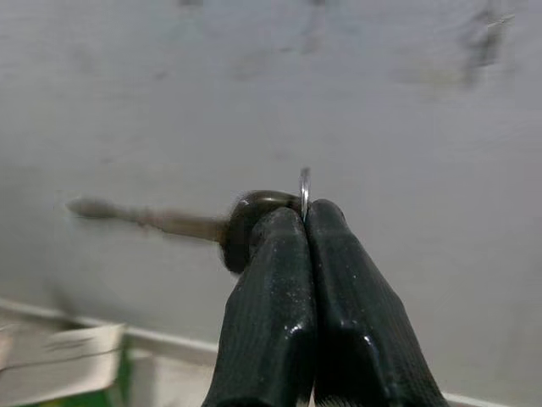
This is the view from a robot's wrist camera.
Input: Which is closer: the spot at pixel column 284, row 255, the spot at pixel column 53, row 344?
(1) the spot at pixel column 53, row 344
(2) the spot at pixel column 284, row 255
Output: (2)
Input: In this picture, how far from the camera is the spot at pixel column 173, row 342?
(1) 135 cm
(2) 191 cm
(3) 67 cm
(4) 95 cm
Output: (4)
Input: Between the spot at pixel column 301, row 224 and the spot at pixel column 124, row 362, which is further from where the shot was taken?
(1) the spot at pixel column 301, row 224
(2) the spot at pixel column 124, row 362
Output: (2)
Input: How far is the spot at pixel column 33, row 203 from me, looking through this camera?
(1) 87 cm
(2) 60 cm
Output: (1)
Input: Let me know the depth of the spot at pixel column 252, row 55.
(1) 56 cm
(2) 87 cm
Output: (1)
